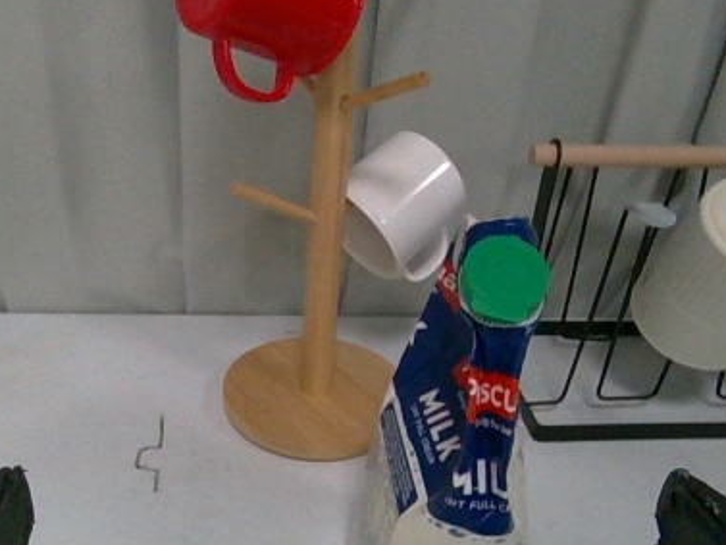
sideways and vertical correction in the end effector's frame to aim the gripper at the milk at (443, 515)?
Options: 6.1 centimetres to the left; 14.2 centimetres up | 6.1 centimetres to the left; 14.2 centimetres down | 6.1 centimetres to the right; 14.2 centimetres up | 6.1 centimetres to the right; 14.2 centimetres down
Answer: 6.1 centimetres to the right; 14.2 centimetres down
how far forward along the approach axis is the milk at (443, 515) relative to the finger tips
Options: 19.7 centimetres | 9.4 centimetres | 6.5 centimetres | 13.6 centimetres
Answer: 13.6 centimetres
